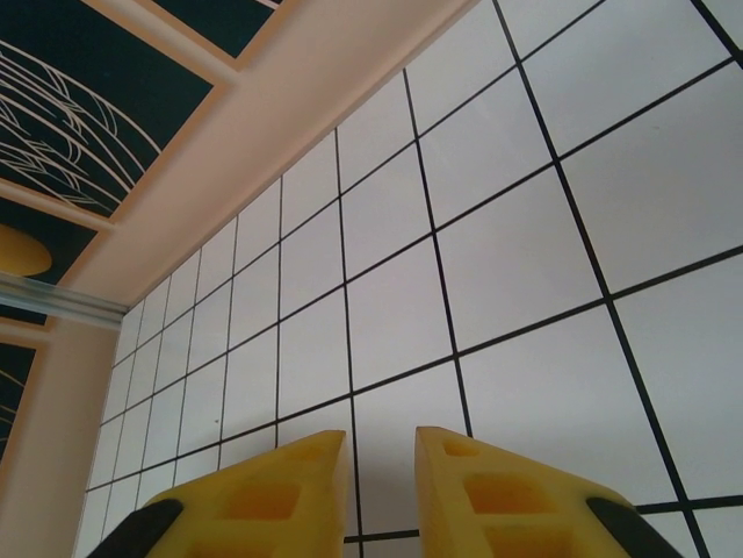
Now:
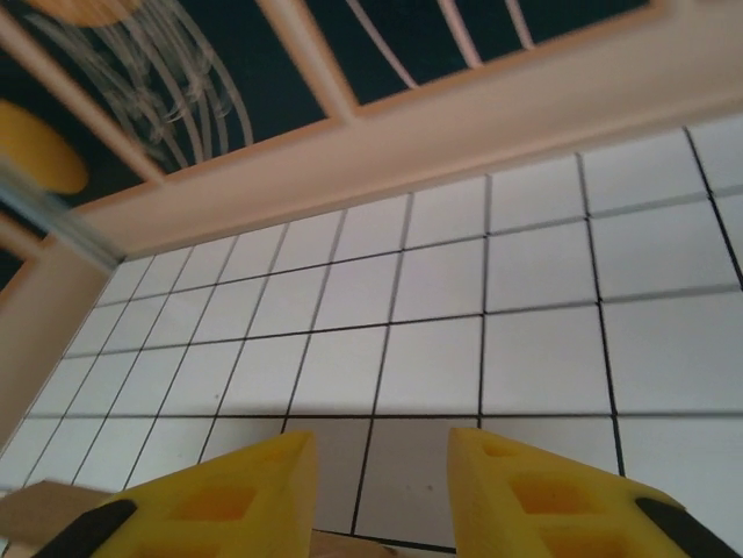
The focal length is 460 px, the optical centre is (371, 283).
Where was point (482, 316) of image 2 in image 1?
[433, 235]
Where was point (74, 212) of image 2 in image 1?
[60, 286]
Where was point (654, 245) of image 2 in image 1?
[606, 57]
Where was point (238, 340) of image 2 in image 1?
[222, 355]
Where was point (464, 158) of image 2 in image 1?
[375, 62]
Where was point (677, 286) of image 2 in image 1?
[648, 96]
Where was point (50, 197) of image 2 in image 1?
[29, 281]
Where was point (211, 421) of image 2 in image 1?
[218, 448]
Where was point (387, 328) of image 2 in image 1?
[344, 289]
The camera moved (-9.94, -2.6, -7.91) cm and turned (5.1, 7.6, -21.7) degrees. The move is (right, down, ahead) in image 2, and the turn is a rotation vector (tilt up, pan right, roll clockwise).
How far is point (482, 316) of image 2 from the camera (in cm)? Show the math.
Match in image 1: (433, 235)
Lens distortion: small
Without the rotation = (433, 235) rotated by (-5.1, -7.6, 21.7) degrees = (378, 290)
Parallax in x = 378 - 482 = -104 px
Pixels from centre = 378 - 371 = 7 px
Depth = (focal length * move right - pixels from centre * move ahead) / parallax = (460 * (-9.94) - 7 * (-7.91)) / (-104) = (-4572.4 - (-55.37)) / (-104) = -4517.03 / (-104) = 43.4 cm
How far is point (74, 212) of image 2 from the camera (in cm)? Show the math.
Match in image 1: (60, 286)
Lens distortion: small
Without the rotation = (60, 286) rotated by (-5.1, -7.6, 21.7) degrees = (-18, 190)
Parallax in x = -18 - 74 = -92 px
Pixels from centre = -18 - 371 = -389 px
Depth = (focal length * move right - pixels from centre * move ahead) / parallax = (460 * (-9.94) - (-389) * (-7.91)) / (-92) = (-4572.4 - 3076.99) / (-92) = -7649.39 / (-92) = 83.1 cm
